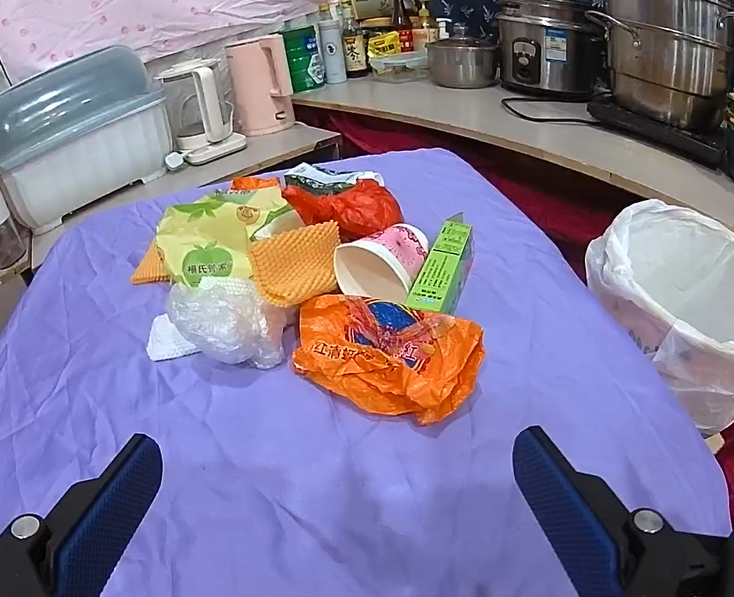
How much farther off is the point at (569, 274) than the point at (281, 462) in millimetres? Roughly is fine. 147 millimetres
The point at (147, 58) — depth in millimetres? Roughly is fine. 842 millimetres
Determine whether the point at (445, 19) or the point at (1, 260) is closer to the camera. the point at (1, 260)
